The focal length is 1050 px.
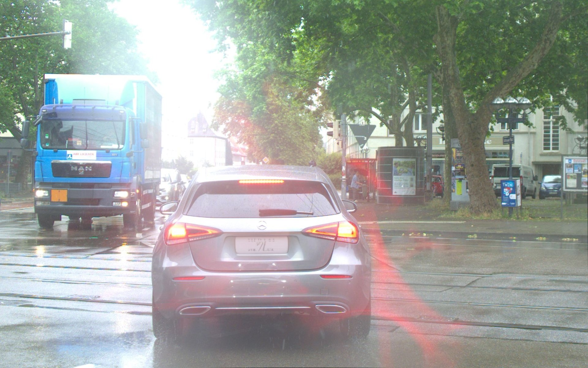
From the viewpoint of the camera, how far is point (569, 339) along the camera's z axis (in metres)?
8.95

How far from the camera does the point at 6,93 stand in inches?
2674

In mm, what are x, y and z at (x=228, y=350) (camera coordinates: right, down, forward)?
(-477, 1253, 7804)

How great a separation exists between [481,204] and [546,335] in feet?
88.3

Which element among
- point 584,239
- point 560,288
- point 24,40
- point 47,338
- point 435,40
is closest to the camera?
point 47,338

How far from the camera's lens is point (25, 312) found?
10.4 meters

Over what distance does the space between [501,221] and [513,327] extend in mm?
22208

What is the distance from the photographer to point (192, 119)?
25.6 ft

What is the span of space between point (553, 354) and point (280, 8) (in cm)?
2988

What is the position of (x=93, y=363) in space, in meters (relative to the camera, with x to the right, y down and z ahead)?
(-1.45, 1.33, 7.67)

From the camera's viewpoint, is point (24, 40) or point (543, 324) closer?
point (543, 324)

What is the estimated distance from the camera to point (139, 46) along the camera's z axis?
235 ft

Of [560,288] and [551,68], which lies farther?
[551,68]

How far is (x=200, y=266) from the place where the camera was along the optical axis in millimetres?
7869

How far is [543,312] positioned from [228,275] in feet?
13.9

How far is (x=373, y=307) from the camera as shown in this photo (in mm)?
7912

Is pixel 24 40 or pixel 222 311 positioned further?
pixel 24 40

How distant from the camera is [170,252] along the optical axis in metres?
7.89

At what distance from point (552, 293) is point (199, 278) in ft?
18.7

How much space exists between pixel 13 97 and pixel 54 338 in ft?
201

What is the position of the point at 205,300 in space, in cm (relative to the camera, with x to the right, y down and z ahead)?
(-64, 89, 783)

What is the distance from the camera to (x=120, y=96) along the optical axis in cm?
2610

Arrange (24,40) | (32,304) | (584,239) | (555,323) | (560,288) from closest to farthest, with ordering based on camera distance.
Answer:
(555,323)
(32,304)
(560,288)
(584,239)
(24,40)
